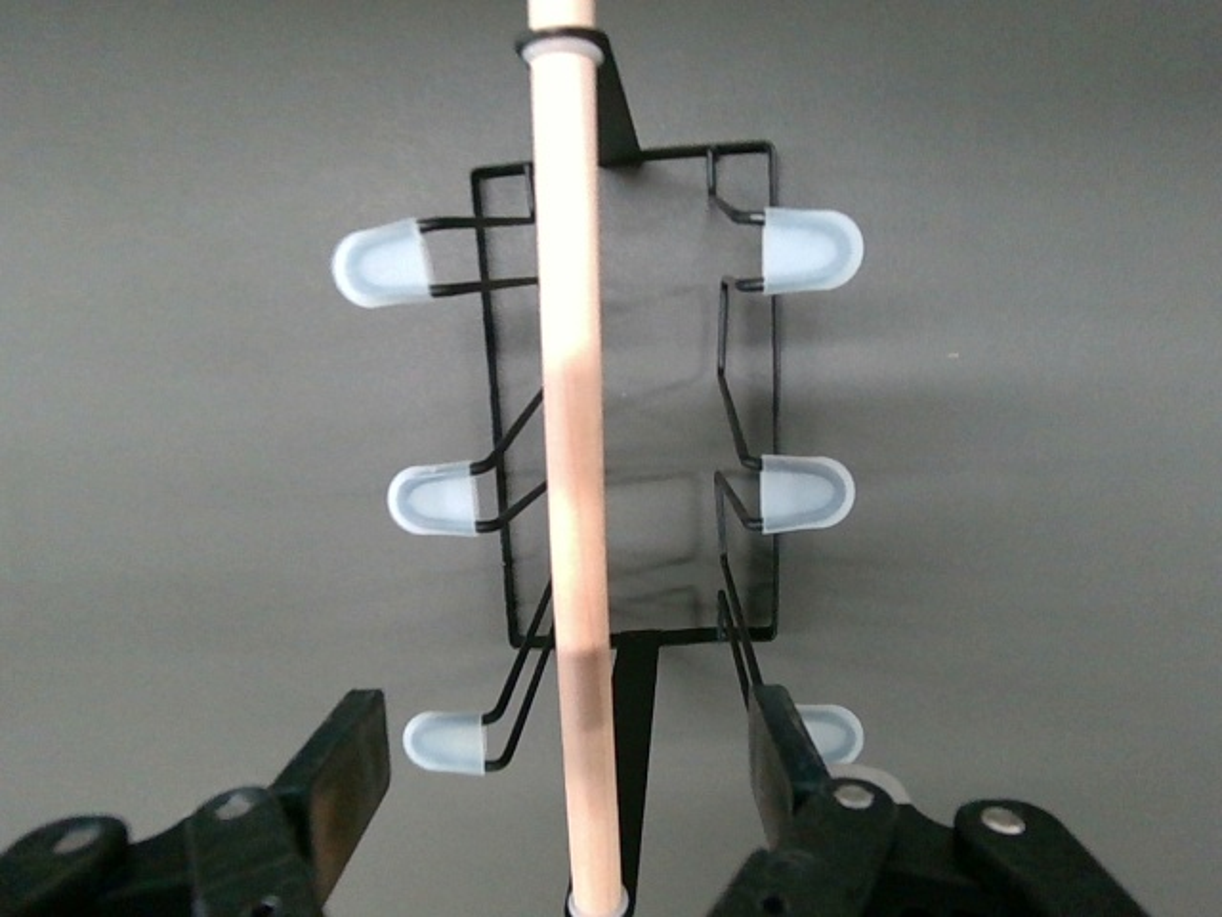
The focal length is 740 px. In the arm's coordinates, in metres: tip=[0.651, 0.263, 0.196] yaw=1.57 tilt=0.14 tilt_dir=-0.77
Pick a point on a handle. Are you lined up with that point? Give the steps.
Handle: at (571, 381)
Where the gripper would land: (585, 694)
Gap right in the image ~ 0.000 m
Gap up in the image ~ 0.079 m
Image right, in the arm's axes = (cos(yaw), sin(yaw)) = (cos(1.57), sin(1.57)) = (0.001, 1.000)
Image up, in the arm's axes = (-sin(yaw), cos(yaw)) = (-1.000, 0.001)
Move = gap right * image right + gap up * image up = 0.000 * (0.001, 1.000) + 0.079 * (-1.000, 0.001) = (-0.079, 0.000) m
Goal = tip + move = (0.651, 0.263) + (-0.079, 0.000) = (0.572, 0.263) m
Distance to move = sqrt((-0.079)**2 + 0.000**2) = 0.079 m
Lined up (within 0.02 m)? 0.079 >= 0.02, so no
